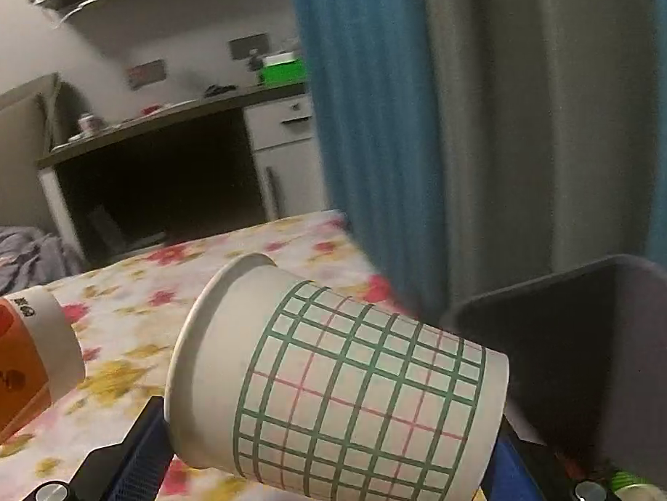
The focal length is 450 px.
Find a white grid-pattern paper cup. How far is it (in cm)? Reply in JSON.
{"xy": [311, 390], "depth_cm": 9.8}
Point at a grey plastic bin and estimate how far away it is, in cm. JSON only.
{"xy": [630, 371], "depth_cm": 38.3}
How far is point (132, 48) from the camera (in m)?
1.622
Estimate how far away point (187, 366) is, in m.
0.102
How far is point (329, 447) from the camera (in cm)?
9.5
